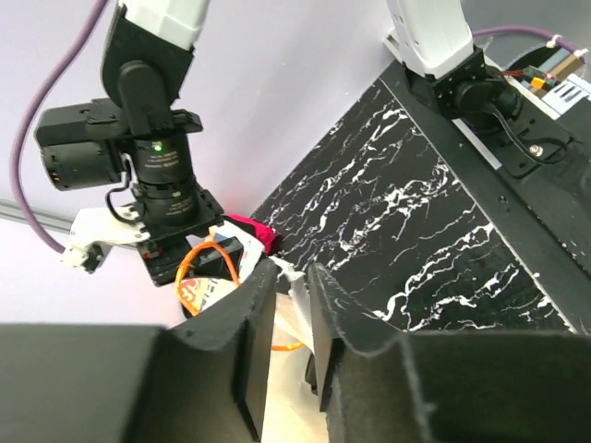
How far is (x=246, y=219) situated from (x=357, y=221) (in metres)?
0.33

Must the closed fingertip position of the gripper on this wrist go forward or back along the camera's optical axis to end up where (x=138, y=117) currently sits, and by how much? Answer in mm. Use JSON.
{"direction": "forward", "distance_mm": 143}

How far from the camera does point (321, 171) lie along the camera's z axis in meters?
0.73

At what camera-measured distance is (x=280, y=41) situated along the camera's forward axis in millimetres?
654

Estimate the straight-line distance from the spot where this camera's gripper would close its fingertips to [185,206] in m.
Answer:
0.26

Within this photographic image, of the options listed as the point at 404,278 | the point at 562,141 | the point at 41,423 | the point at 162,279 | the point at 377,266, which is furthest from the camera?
the point at 377,266

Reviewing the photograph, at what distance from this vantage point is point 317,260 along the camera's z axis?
26.10 inches

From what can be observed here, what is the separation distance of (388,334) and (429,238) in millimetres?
459

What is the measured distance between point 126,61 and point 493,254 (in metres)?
0.43

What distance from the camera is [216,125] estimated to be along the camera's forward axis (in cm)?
75.0

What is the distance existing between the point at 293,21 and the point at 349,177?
294 millimetres

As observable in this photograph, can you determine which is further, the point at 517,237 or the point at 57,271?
the point at 57,271

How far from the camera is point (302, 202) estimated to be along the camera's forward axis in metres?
0.74

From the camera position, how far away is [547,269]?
386 millimetres

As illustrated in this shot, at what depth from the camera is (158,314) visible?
0.88 m

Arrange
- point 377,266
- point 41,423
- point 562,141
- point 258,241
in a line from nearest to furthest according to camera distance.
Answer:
point 41,423, point 562,141, point 377,266, point 258,241

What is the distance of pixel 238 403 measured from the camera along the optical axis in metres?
0.06

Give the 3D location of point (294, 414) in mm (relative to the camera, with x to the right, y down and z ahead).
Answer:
(-3, 203, 383)

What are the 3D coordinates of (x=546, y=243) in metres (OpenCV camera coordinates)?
(0.276, 0.020, 0.394)

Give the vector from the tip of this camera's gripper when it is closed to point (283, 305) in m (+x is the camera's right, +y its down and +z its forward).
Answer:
(-0.010, 0.054, 0.178)

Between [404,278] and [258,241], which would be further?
[258,241]

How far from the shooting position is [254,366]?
0.232ft

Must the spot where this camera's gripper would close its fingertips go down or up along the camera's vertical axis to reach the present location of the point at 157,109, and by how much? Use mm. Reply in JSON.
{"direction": "up", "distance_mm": 114}

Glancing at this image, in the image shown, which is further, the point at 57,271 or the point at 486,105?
the point at 57,271

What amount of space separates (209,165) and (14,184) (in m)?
0.51

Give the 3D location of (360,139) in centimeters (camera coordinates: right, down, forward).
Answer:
(11.9, -15.8, 67.0)

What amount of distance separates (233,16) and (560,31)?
479 millimetres
